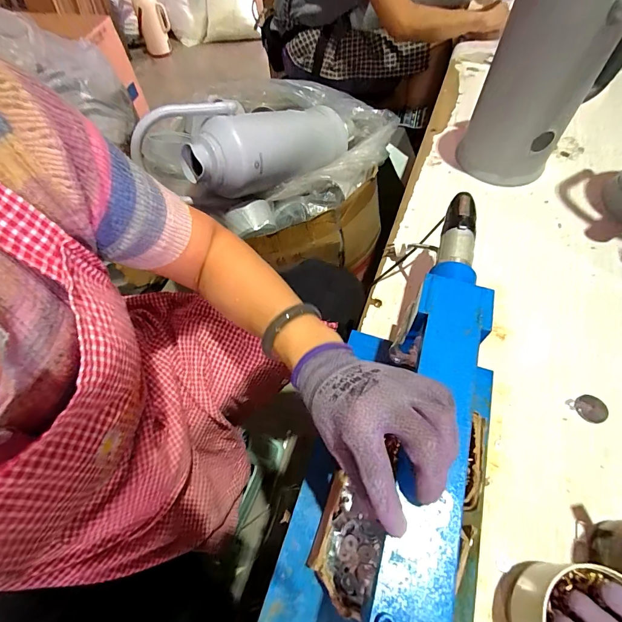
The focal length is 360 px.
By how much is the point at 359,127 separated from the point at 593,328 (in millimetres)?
807

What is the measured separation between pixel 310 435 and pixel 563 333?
772 millimetres

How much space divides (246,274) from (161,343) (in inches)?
8.51

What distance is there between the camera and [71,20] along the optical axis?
1.89 metres

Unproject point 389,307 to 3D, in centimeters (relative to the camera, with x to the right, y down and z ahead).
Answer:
(12.3, -0.6, 55.4)

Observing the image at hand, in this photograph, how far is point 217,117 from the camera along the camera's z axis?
2.280ft

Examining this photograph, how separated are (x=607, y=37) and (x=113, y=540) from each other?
2.968 ft

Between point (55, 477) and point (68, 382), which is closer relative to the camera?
point (55, 477)

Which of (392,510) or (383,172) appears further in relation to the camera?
(383,172)

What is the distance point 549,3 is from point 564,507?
653mm

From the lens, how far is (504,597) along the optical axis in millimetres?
366

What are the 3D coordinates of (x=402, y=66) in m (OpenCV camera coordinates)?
(0.282, -0.755, 1.101)

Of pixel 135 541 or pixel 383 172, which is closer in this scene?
pixel 135 541

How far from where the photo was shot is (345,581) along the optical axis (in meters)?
0.35

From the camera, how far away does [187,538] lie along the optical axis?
518 mm

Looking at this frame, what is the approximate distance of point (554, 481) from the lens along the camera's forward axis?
0.43 m

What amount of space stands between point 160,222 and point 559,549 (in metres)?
0.54

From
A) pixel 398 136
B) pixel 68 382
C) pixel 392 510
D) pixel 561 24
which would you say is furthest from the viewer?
pixel 398 136

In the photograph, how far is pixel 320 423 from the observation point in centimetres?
28.2

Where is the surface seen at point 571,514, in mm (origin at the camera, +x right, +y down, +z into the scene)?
(297, 232, 406)

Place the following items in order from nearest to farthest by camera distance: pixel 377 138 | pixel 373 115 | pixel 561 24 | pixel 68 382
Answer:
pixel 68 382, pixel 561 24, pixel 377 138, pixel 373 115

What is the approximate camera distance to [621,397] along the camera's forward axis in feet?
1.55

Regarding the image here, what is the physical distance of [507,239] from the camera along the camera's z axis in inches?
24.19
